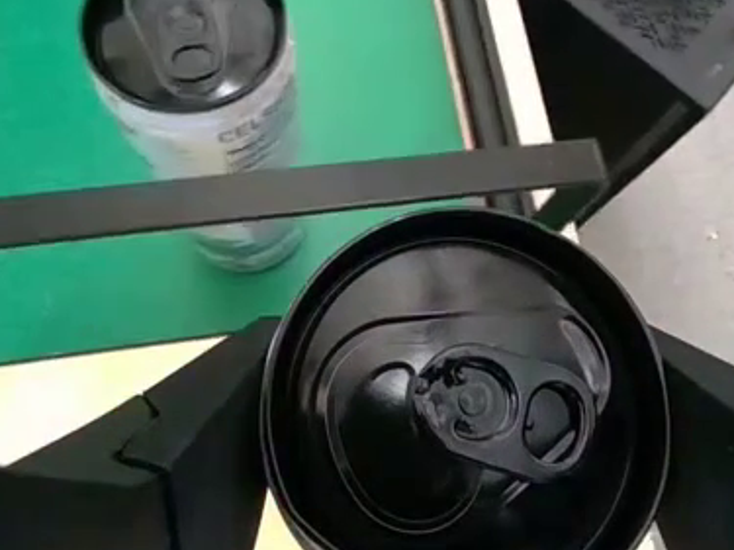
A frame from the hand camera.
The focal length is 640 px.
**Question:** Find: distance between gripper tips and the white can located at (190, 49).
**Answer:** I'd put it at 108mm.

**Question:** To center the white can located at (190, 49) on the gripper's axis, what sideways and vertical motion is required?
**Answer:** Move the gripper 64mm left and 44mm up.

